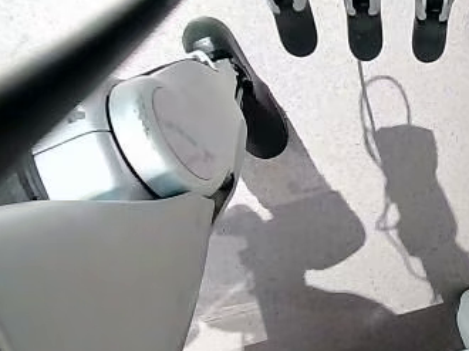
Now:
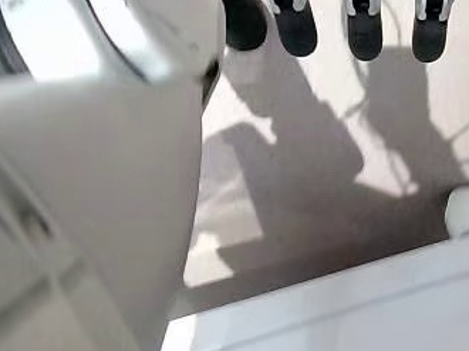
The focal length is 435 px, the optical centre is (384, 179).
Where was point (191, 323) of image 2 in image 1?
out of view
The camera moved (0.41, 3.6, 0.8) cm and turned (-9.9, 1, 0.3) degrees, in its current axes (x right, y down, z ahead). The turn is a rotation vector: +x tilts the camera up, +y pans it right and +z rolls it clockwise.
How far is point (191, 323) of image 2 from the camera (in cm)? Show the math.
In image 1: out of view, so can't triangulate
Depth by eye ≈ 58.9 cm
